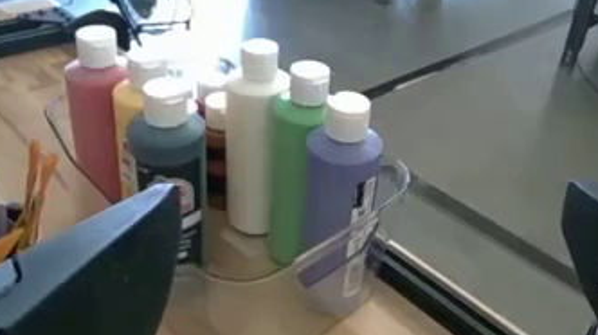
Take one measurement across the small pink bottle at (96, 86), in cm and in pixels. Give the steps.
Physical span ≈ 12.4 cm
Opposite edges: (96, 26), (96, 186)
Apparent span = 186 - 26 = 160 px
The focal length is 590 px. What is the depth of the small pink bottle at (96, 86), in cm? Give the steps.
Distance from the camera = focal length * physical span / apparent span = 590 * 12.4 / 160 = 45.7 cm
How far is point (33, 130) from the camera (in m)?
0.60
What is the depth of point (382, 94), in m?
2.54
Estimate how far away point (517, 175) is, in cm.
211.1
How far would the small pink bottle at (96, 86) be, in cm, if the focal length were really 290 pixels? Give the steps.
Distance from the camera = focal length * physical span / apparent span = 290 * 12.4 / 160 = 22.5 cm
